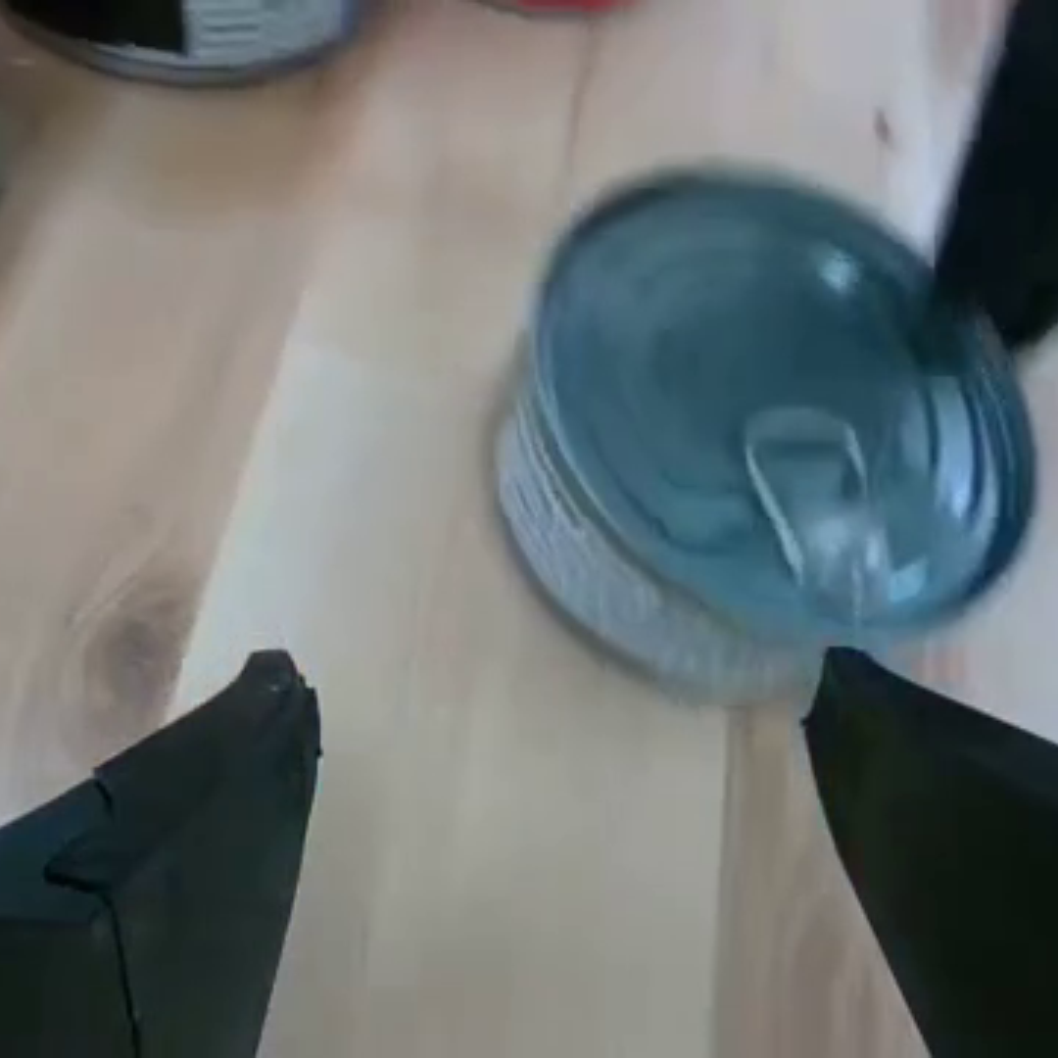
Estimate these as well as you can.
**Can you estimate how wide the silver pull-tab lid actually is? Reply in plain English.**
The silver pull-tab lid: about 82 millimetres.

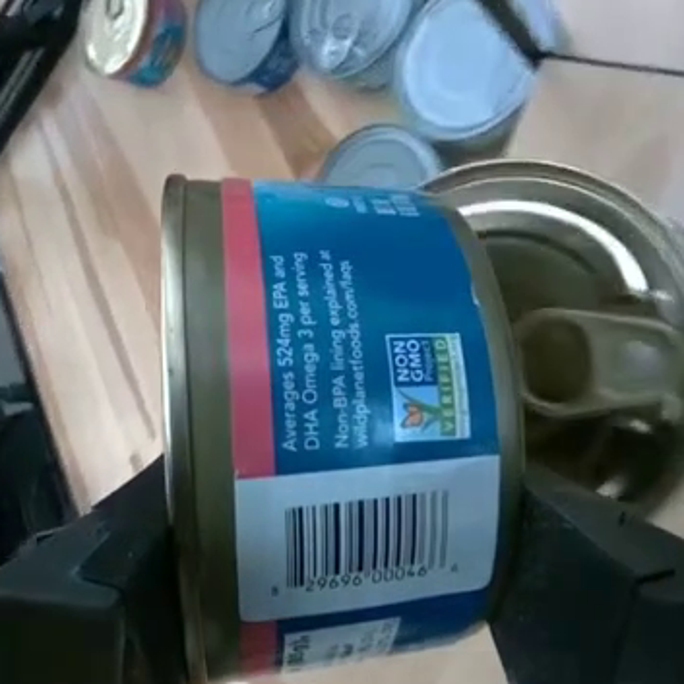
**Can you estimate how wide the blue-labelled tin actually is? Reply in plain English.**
The blue-labelled tin: about 45 millimetres.

